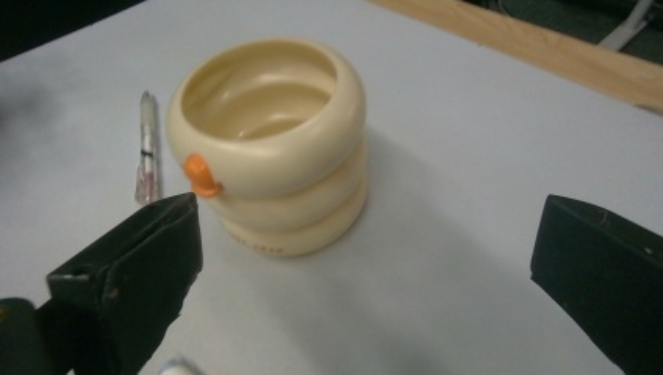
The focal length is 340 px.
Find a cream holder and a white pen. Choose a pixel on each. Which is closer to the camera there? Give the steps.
Cream holder: pixel (268, 107), depth ≈ 22.4 cm
White pen: pixel (146, 174), depth ≈ 26.3 cm
Compare the depths: 22.4 < 26.3
Closer: cream holder
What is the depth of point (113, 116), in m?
0.32
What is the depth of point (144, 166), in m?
0.27
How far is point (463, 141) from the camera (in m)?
0.26
